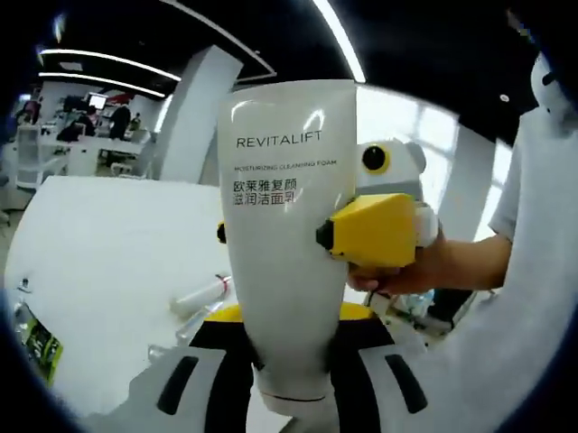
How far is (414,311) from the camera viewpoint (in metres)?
1.165

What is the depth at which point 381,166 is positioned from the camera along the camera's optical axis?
0.498 ft

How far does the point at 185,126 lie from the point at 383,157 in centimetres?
296.8

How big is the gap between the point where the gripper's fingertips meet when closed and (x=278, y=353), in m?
0.053

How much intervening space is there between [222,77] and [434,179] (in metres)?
3.416

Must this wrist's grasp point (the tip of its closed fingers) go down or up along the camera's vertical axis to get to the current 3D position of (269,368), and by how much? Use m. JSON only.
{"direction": "down", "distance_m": 0.030}

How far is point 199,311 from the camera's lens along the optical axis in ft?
0.881

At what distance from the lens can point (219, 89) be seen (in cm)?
240.7

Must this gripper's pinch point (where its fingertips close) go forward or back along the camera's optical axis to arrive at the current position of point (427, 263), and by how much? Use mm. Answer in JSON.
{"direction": "forward", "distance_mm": 19}

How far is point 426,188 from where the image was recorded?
6.417 feet

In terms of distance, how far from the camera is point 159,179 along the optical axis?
2.264m

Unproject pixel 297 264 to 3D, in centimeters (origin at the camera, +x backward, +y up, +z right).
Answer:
(-6.3, -1.6, 0.2)

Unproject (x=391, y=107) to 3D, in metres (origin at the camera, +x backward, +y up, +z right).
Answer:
(-2.117, 1.530, 1.393)

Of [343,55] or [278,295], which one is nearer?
[278,295]

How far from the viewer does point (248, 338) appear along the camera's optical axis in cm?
7.6

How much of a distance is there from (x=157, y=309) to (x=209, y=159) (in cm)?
357.8

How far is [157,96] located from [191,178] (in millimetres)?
3573

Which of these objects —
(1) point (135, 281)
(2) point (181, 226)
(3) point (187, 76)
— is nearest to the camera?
(1) point (135, 281)

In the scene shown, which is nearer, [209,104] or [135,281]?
[135,281]

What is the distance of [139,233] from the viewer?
42.2cm

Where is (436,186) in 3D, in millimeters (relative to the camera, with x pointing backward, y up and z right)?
(-1886, 380, 1808)

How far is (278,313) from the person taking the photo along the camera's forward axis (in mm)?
67

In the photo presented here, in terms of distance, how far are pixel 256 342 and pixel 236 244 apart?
1.98 inches

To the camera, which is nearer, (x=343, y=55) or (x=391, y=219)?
(x=391, y=219)

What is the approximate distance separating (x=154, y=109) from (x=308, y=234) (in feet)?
19.959

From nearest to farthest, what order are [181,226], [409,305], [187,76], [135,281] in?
[135,281] < [181,226] < [409,305] < [187,76]

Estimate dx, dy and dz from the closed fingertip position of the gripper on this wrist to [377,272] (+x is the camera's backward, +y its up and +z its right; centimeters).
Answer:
(-3.4, -0.1, 8.0)
